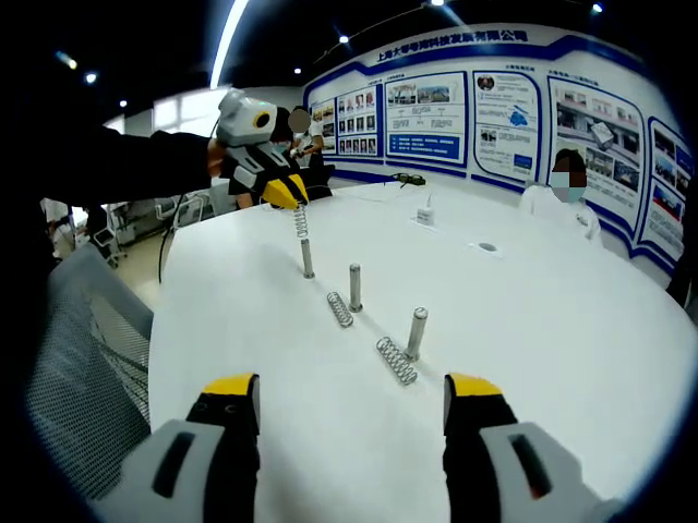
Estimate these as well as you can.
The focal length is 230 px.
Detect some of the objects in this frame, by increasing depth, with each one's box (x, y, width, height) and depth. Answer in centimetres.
- metal pin: [405, 307, 23, 55]; 19.8 cm
- metal pin: [349, 264, 13, 49]; 26.6 cm
- metal pin: [301, 239, 14, 40]; 33.3 cm

